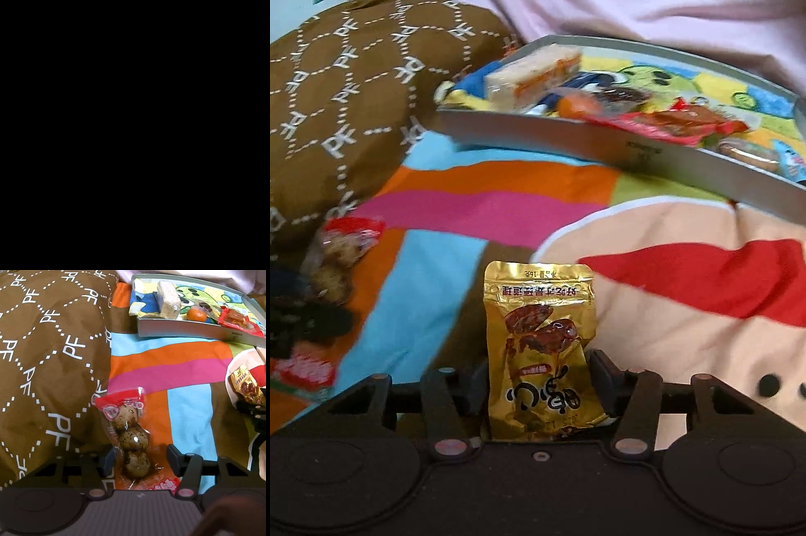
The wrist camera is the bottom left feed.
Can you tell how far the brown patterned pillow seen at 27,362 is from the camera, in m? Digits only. 0.146
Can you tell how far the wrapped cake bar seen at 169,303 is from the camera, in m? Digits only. 0.179
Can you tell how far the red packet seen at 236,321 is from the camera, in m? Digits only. 0.197
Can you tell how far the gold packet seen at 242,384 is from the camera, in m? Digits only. 0.183
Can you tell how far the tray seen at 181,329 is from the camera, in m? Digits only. 0.201
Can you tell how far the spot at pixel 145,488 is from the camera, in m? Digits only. 0.134
